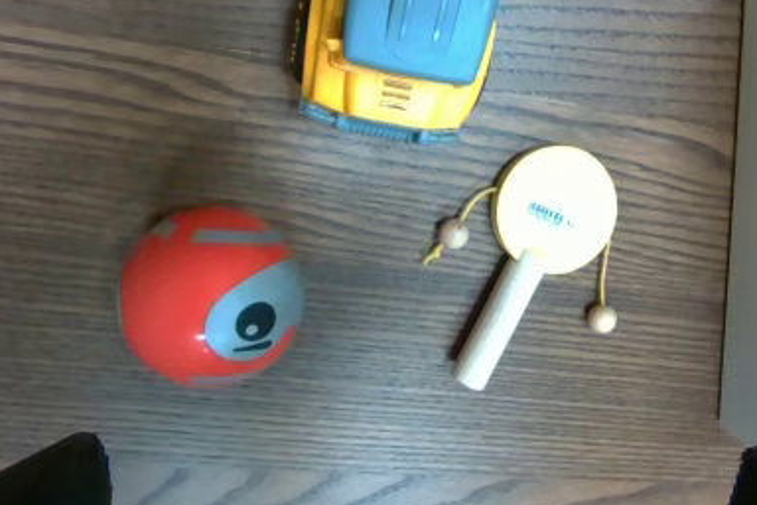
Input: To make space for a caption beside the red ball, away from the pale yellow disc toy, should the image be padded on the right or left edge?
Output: left
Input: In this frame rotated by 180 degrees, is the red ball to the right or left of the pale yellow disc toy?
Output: right
